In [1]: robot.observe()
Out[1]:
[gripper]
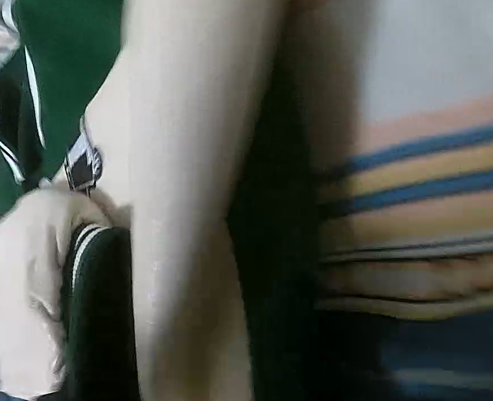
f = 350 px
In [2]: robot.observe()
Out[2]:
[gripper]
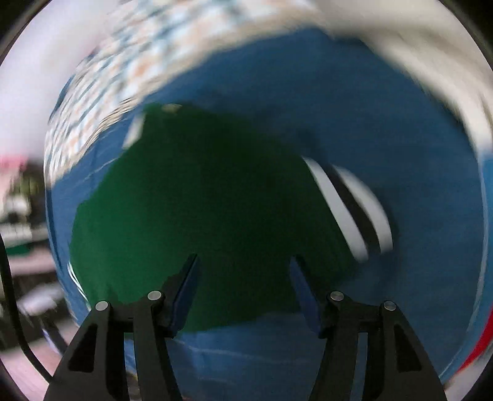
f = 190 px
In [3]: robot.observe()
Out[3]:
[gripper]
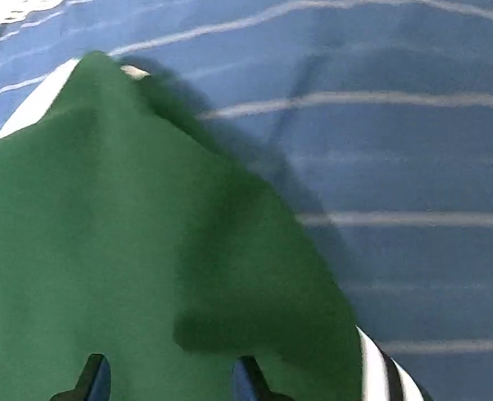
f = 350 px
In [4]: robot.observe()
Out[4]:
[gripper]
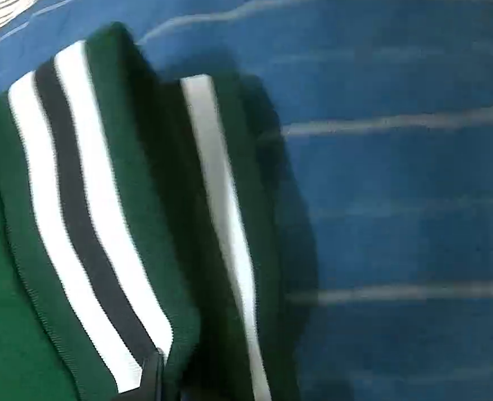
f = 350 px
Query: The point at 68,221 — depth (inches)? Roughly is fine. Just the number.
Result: 4
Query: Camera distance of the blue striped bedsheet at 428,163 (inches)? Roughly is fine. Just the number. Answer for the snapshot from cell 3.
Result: 7
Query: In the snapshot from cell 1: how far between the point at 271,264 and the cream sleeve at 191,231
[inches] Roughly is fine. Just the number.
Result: 1
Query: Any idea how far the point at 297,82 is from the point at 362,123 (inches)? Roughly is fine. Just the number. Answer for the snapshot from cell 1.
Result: 1
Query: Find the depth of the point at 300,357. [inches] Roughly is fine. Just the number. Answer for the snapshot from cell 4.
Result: 5
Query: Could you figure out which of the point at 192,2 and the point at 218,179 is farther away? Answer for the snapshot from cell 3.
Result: point at 192,2
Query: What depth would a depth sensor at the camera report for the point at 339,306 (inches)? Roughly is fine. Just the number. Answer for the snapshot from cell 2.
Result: 3
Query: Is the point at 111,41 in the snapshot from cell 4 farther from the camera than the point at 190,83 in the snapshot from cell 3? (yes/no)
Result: No
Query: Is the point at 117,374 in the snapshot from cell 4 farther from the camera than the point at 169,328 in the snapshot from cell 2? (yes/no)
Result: Yes
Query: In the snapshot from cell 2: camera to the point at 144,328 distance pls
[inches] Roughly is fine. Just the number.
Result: 2
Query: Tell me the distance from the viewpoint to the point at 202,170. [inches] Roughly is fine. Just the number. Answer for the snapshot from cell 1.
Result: 3
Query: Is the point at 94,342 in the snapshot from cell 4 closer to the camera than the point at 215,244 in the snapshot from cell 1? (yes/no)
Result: No
